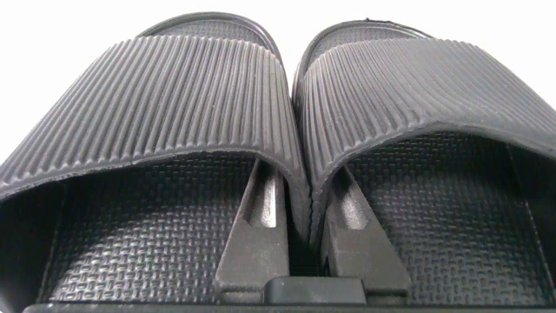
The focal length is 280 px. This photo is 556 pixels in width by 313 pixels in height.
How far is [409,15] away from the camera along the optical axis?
347mm

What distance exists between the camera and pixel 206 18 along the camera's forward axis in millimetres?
177

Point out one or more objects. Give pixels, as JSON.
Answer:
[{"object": "black slippers", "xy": [191, 96]}]

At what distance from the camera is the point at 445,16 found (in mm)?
342
